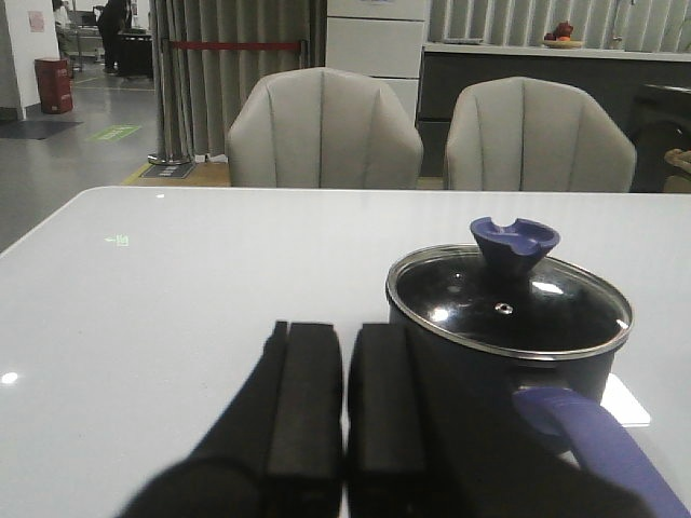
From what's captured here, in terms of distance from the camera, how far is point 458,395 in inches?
3.61

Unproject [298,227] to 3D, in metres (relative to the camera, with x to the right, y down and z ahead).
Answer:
(-0.067, -0.014, 0.748)

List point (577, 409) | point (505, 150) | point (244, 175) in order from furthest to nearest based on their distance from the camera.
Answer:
point (505, 150) > point (244, 175) > point (577, 409)

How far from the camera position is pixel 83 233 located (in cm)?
68.3

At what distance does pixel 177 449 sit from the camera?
0.35 m

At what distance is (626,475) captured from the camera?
219mm

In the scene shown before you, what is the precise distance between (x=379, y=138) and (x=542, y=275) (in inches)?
34.65

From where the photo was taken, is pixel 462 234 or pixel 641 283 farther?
pixel 462 234

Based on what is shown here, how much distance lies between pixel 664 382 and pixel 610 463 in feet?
0.90

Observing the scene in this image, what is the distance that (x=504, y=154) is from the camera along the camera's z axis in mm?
1292

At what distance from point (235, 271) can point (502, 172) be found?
2.859 ft

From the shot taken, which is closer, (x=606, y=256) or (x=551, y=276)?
(x=551, y=276)

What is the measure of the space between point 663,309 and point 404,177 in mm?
693

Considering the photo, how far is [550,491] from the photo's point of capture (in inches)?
2.69

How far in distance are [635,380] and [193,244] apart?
0.50 meters

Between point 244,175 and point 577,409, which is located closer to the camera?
point 577,409

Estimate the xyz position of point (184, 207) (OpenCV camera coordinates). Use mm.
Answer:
(-242, -44, 798)

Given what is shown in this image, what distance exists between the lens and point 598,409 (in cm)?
26.6

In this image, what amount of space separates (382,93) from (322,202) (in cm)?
50.1

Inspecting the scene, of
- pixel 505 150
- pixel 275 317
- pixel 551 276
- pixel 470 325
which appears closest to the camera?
pixel 470 325

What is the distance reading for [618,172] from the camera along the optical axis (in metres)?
1.24

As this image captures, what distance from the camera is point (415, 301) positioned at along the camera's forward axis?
37.5 cm

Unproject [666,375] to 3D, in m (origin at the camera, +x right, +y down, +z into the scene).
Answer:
(0.275, 0.118, 0.460)
